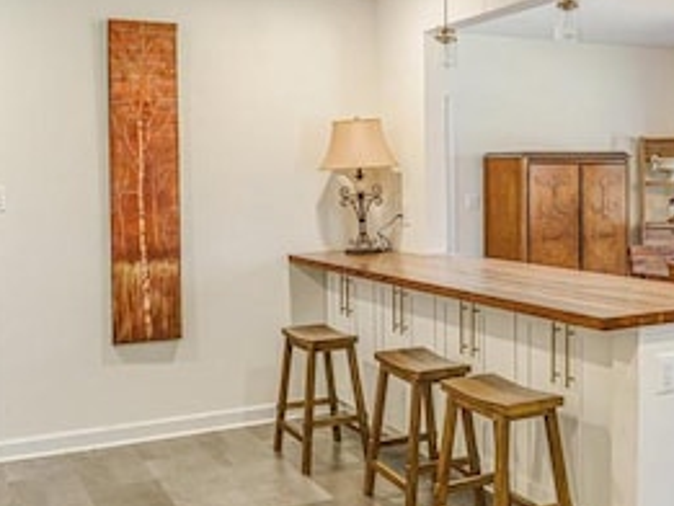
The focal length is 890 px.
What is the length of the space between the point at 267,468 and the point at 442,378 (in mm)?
1175

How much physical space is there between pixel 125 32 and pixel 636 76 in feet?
14.5

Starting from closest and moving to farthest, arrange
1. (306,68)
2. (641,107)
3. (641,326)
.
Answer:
(641,326), (306,68), (641,107)

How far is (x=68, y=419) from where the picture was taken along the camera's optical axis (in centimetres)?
457

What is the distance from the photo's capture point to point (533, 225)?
5.97m

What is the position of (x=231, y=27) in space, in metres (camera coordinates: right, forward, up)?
(-0.56, 4.73, 1.22)

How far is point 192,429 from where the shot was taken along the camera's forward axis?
4783mm

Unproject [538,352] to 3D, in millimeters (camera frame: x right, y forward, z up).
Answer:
(736, 3209, -357)

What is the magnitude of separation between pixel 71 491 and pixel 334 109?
2389 millimetres

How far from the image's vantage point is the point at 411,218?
4821mm

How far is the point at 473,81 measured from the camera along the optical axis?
6433 millimetres

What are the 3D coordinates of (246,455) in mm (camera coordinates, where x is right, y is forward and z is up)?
(-422, 4371, -961)

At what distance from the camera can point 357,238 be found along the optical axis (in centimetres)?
507

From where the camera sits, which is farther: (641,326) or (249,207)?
(249,207)

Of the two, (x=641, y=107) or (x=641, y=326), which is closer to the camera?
(x=641, y=326)

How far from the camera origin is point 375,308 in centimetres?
437

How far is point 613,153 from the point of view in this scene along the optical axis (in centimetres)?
650

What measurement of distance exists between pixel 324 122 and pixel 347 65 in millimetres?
360

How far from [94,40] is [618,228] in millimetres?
3868

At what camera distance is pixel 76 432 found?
4.57m

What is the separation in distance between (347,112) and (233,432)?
1864mm

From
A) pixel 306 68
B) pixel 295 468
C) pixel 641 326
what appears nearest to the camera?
pixel 641 326

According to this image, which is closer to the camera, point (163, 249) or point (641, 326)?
point (641, 326)
